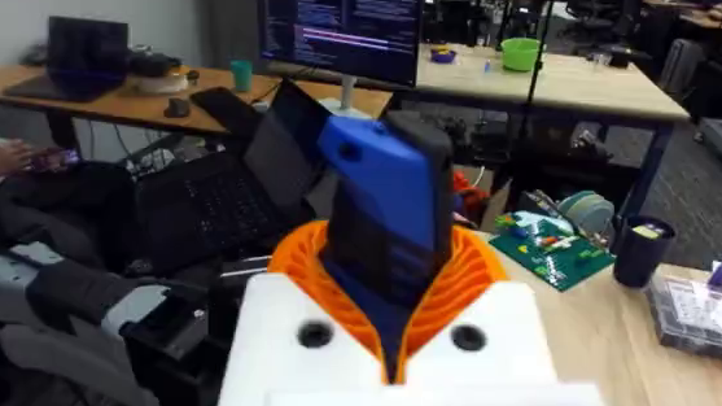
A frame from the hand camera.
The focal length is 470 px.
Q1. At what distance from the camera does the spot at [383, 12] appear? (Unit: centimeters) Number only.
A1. 132.5

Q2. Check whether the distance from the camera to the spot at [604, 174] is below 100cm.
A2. No

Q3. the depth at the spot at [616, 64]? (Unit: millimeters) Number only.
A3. 2630

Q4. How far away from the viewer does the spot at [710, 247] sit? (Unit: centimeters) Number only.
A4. 239.2

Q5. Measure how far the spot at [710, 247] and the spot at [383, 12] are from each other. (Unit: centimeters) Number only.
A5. 218.8

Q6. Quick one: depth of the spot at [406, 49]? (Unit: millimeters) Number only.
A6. 1343

